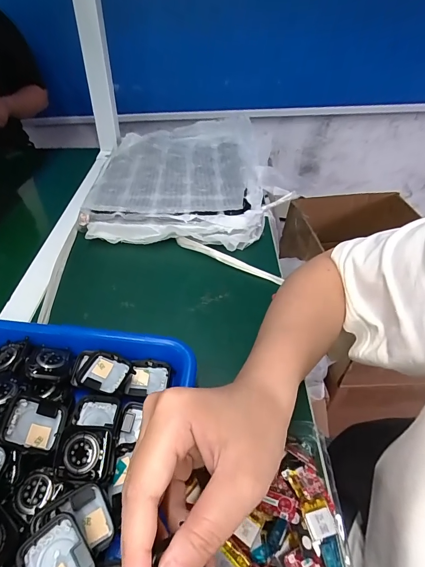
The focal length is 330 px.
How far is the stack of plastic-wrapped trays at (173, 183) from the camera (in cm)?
55.1
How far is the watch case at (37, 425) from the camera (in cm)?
24.5
